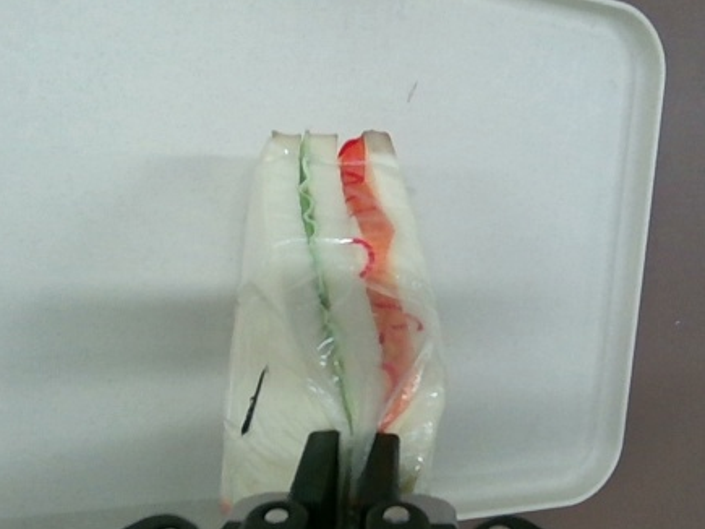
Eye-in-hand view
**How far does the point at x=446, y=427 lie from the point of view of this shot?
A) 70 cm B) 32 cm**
B

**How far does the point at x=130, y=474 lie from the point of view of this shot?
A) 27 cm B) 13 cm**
A

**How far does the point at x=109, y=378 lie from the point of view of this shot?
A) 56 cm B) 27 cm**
B

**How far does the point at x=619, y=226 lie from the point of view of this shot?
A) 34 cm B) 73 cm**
A

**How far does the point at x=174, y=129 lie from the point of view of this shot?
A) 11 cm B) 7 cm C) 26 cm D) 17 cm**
C

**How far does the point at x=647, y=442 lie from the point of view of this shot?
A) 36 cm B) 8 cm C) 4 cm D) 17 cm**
A

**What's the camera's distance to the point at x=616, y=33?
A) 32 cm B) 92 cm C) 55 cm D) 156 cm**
A

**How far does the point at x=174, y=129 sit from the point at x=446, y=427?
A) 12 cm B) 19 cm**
B

